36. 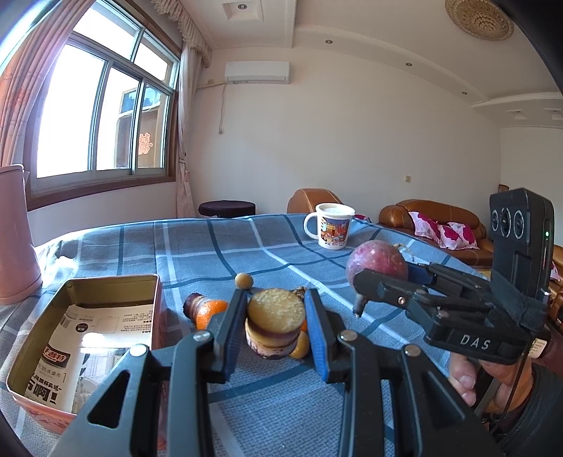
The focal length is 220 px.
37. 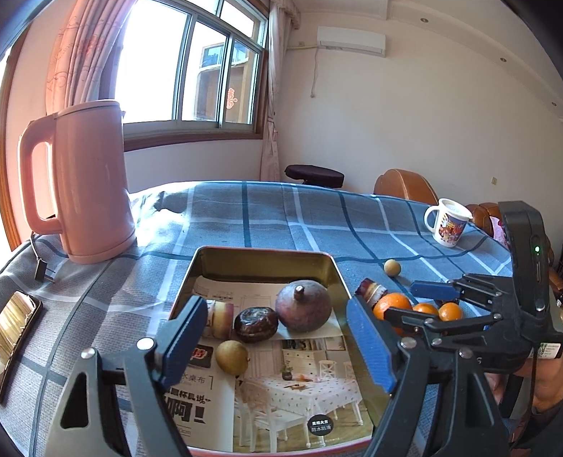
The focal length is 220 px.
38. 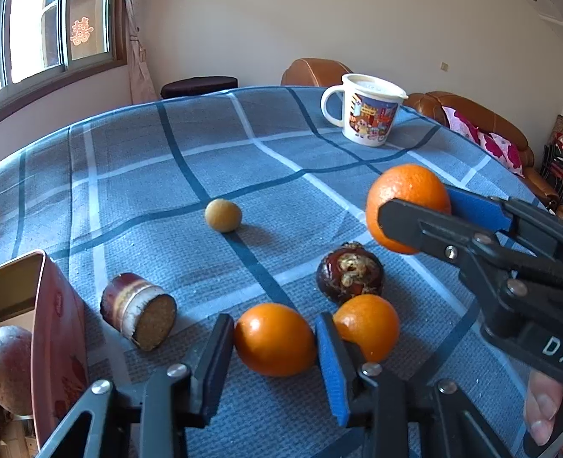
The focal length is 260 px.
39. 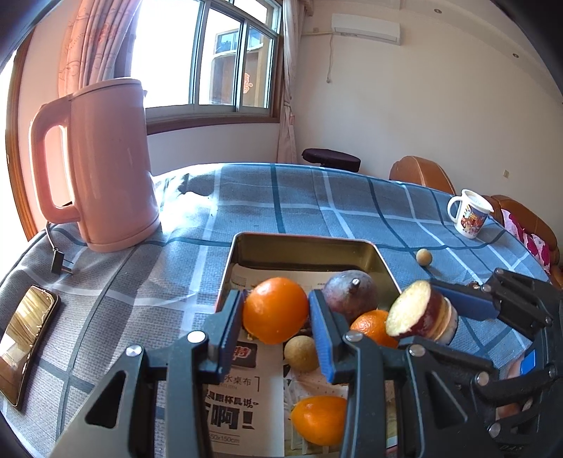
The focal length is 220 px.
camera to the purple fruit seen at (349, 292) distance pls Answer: around 0.5 feet
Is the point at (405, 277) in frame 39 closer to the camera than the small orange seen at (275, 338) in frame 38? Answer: nope
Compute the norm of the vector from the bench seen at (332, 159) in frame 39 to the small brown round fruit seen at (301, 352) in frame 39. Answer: around 6.6 feet
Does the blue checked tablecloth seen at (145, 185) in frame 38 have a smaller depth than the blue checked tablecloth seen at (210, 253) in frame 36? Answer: yep
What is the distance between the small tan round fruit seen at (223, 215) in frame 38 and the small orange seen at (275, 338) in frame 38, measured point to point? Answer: around 0.4 feet
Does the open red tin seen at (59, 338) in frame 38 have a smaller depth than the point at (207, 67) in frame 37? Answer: yep
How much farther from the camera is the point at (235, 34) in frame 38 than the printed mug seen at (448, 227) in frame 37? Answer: 4.5 feet
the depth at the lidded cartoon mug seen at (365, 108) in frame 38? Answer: around 1.1 feet
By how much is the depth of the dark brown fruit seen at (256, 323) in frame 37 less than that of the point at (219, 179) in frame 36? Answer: 7.7 feet
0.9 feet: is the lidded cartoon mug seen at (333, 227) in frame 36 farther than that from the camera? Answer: yep
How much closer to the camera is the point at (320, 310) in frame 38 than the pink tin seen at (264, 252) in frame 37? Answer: 0.3 feet
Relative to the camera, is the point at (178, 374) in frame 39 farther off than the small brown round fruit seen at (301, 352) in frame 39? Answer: nope
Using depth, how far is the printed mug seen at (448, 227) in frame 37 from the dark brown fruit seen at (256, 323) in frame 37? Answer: around 1.6 feet
